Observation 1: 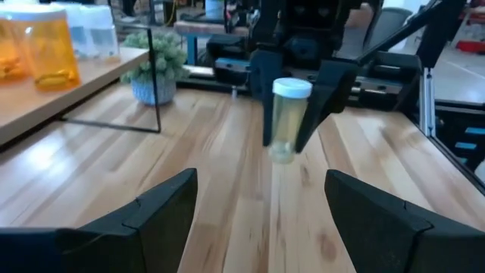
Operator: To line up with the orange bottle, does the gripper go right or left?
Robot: left
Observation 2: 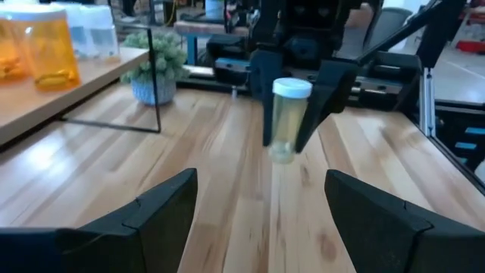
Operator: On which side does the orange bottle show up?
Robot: left
